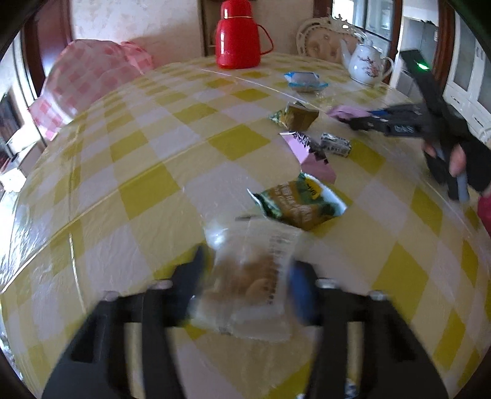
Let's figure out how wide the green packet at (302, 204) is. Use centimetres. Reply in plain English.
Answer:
The green packet at (302, 204) measures 4.0 centimetres across.
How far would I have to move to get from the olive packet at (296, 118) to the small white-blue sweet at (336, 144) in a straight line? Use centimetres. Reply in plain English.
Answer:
The olive packet at (296, 118) and the small white-blue sweet at (336, 144) are 5.5 centimetres apart.
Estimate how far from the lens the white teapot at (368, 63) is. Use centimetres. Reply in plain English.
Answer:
Measured from the camera, the white teapot at (368, 63) is 36.9 centimetres away.
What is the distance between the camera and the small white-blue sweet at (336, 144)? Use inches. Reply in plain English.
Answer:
From the viewpoint of this photo, the small white-blue sweet at (336, 144) is 7.4 inches away.
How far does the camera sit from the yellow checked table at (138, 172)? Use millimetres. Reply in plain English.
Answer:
The estimated depth of the yellow checked table at (138, 172) from the camera is 181 millimetres.
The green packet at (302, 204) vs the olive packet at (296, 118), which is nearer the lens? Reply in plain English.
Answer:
In the depth comparison of the green packet at (302, 204) and the olive packet at (296, 118), the closer one is the green packet.
